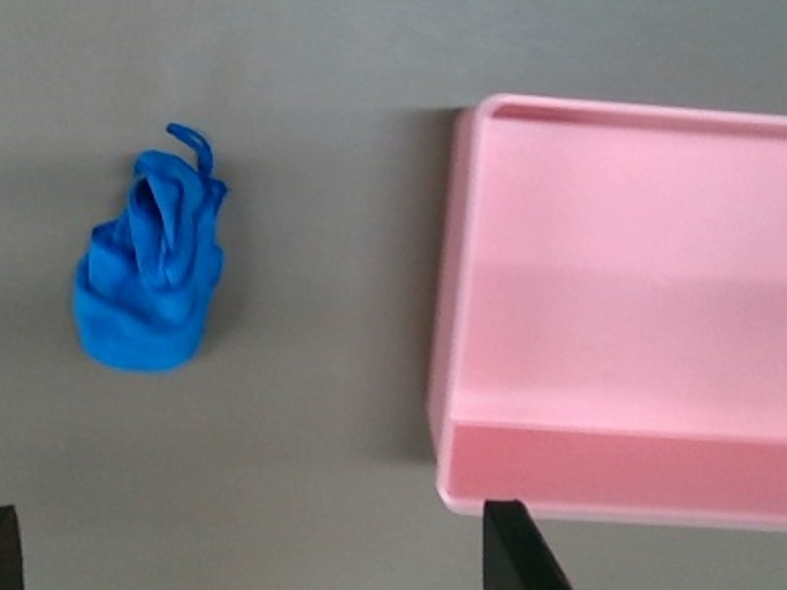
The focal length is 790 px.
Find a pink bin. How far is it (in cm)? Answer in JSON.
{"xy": [692, 324], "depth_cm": 53.2}
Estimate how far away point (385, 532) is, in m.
0.56
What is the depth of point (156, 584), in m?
0.57
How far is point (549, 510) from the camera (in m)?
0.46
